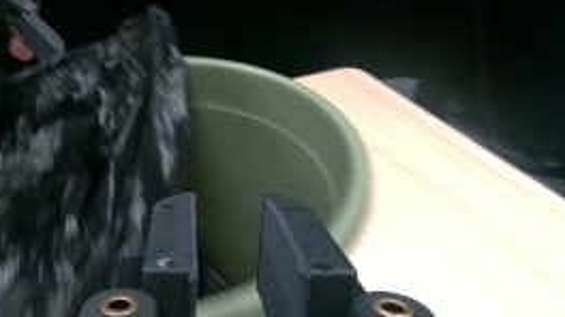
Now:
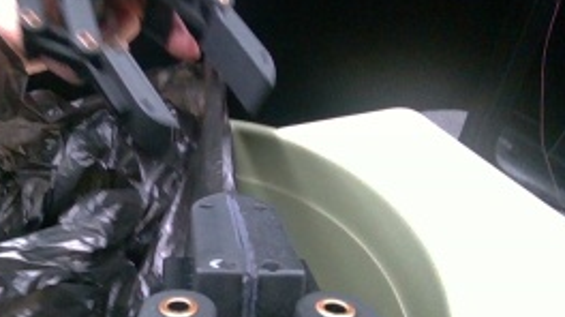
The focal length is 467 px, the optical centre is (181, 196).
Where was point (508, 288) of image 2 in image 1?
[437, 205]
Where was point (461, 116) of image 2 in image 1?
[415, 82]
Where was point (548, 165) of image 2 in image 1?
[493, 124]
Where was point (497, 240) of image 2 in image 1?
[430, 170]
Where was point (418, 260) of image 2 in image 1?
[338, 142]
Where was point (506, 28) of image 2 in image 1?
out of view
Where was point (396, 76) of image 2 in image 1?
[352, 46]
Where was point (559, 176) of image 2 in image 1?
[503, 134]
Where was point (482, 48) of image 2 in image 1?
[429, 16]
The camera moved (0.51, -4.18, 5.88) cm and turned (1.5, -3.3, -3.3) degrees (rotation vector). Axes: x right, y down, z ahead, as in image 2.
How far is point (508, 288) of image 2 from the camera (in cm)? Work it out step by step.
Match in image 1: (437, 205)
Lens distortion: small
With the camera's turn undone = (437, 205) rotated by (-1.5, 3.3, 3.3) degrees = (472, 234)
Shift in y = 234 - 288 = -54 px
Pixels from centre = 234 - 196 = 38 px
Depth = (focal length * move down - pixels from centre * move ahead) / shift = (467 * (-4.18) - 38 * 5.88) / (-54) = (-1952.06 - 223.44) / (-54) = -2175.5 / (-54) = 40.3 cm
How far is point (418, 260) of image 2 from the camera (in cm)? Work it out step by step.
Match in image 1: (338, 142)
Lens distortion: small
With the camera's turn undone = (338, 142) rotated by (-1.5, 3.3, 3.3) degrees = (371, 163)
Shift in y = 163 - 260 = -97 px
Pixels from centre = 163 - 196 = -33 px
Depth = (focal length * move down - pixels from centre * move ahead) / shift = (467 * (-4.18) - (-33) * 5.88) / (-97) = (-1952.06 - (-194.04)) / (-97) = -1758.02 / (-97) = 18.1 cm
